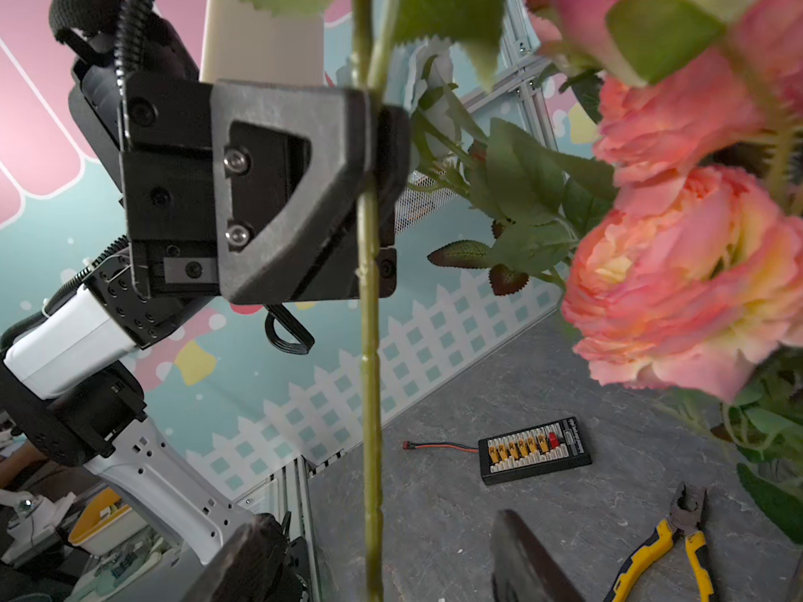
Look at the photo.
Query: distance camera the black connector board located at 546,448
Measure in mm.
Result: 533 millimetres.
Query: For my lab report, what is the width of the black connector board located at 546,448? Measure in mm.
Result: 66 millimetres.
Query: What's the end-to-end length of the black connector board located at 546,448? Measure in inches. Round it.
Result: 6 inches.
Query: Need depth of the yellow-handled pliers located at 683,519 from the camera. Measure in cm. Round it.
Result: 39 centimetres.
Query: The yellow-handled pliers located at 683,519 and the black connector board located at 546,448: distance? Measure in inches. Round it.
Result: 6 inches.
